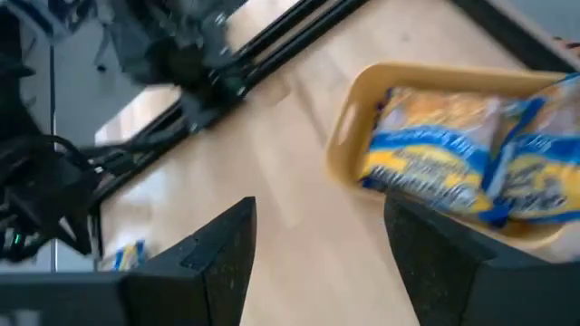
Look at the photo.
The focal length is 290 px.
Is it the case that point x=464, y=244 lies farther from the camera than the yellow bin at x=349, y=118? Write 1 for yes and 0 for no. 0
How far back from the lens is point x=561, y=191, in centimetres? 22 cm
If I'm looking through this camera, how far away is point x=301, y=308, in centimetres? 35 cm
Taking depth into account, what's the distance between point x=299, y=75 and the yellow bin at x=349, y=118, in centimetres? 16 cm
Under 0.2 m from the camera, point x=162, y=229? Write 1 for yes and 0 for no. 0
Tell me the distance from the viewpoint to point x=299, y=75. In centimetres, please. 46 cm
